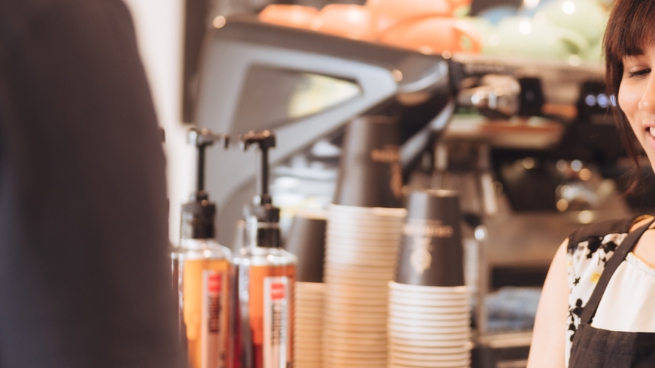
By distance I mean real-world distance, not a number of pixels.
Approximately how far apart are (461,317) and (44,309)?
3.79 ft

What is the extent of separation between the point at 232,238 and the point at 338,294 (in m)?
0.50

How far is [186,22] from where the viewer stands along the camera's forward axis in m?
4.79

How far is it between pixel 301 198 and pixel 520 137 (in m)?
0.42

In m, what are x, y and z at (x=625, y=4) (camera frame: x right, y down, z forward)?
(0.39, -0.23, 1.78)

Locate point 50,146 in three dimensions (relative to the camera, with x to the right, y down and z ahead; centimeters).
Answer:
(-15, -2, 78)

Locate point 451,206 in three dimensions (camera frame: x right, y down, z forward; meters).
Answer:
(0.17, 0.03, 1.85)

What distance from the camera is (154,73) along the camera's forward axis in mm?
4827

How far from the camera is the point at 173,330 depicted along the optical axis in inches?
33.0

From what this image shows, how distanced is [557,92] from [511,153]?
22 centimetres

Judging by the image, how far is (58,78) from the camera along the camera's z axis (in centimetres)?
78

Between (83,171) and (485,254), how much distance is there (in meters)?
1.50

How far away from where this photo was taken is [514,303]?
2389mm

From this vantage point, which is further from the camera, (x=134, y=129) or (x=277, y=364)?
(x=277, y=364)

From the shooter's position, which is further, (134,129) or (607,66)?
(607,66)

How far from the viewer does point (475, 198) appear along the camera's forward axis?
2.44m

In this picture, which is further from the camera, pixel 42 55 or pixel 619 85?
pixel 619 85

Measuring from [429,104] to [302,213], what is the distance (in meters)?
0.28

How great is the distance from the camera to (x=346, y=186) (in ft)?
6.62

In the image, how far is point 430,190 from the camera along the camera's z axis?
6.63 feet

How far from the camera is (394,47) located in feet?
7.44
